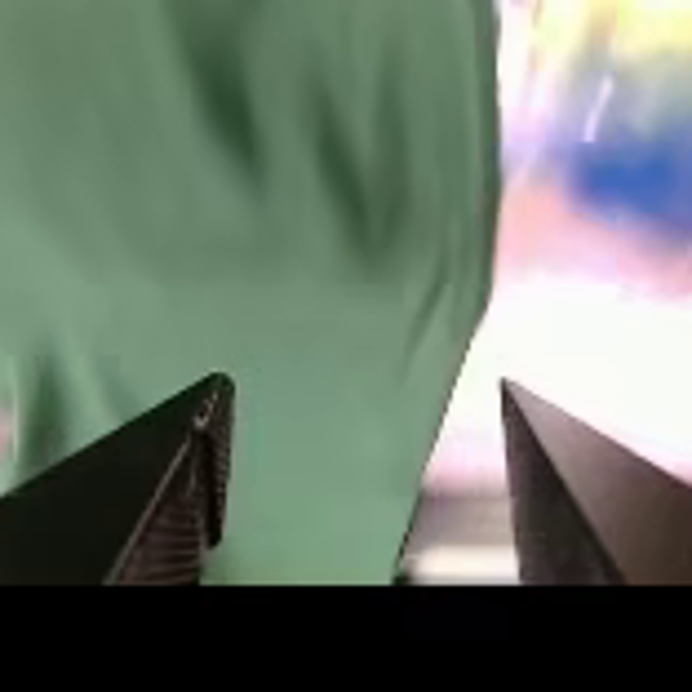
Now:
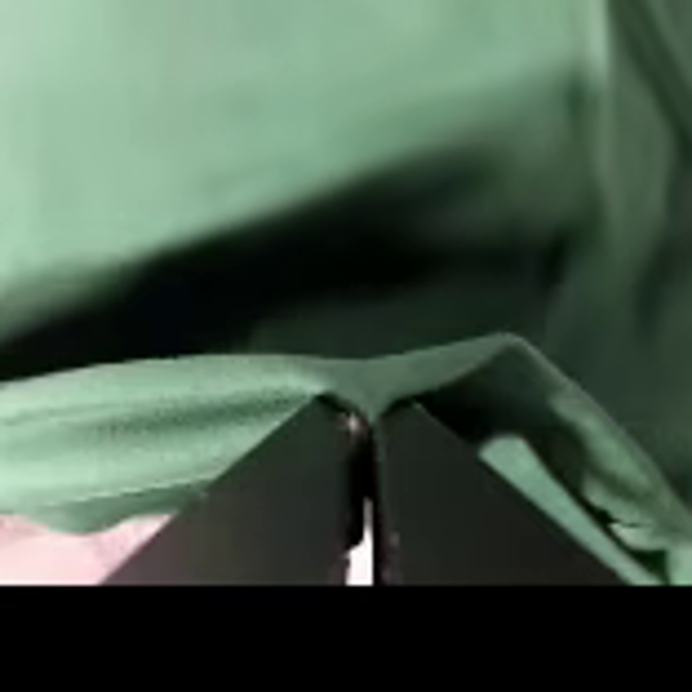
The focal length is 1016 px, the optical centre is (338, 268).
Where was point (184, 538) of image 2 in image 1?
on the gripper
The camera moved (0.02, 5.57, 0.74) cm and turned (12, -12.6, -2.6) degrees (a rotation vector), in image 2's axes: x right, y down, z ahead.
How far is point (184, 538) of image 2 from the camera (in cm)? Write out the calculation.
In image 1: it moves with the camera, so can't triangulate
Estimated depth: about 13.1 cm
